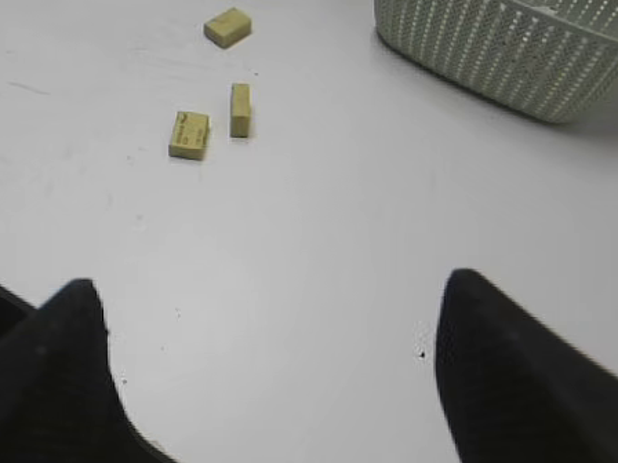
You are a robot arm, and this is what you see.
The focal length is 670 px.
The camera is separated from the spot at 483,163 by 45.8 cm.
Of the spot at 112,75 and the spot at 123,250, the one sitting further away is the spot at 112,75.
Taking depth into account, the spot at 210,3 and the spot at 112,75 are 10.9 cm apart.
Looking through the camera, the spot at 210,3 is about 52.0 cm away.
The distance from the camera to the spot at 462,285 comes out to 11.4 cm.
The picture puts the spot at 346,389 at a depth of 35.3 cm.
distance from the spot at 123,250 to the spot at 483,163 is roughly 24.1 cm
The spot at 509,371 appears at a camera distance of 9.4 cm.
